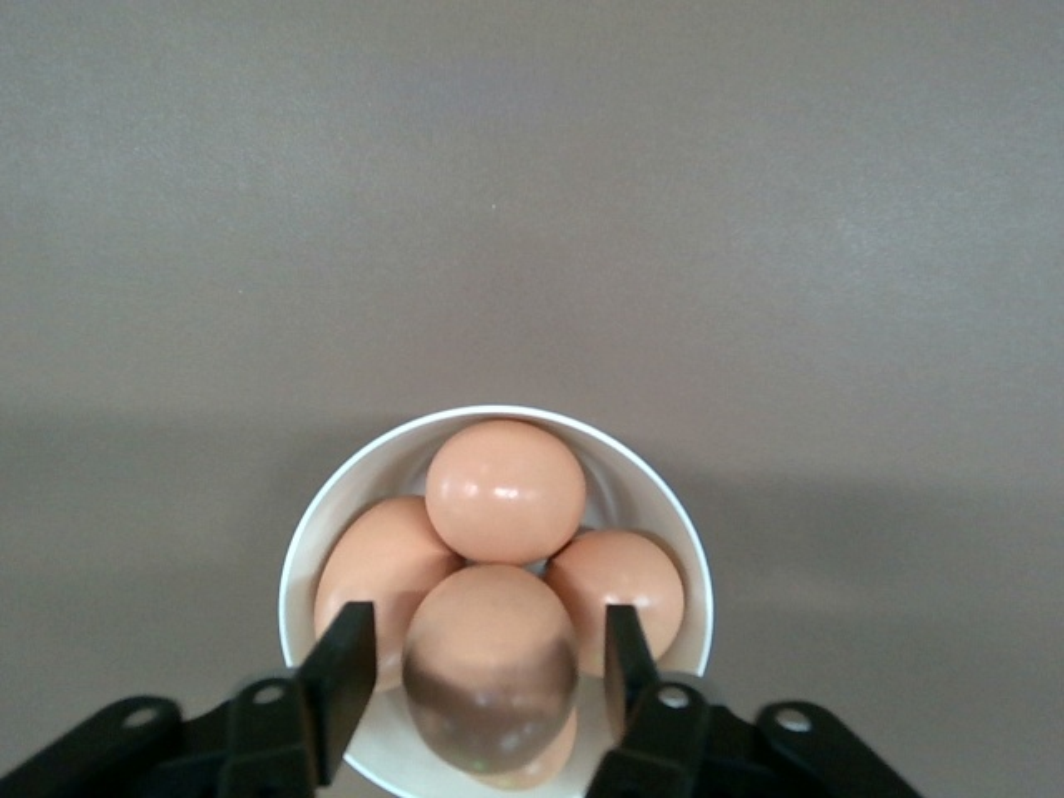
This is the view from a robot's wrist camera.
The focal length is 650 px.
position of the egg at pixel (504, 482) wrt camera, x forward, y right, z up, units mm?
(166, -8, -21)
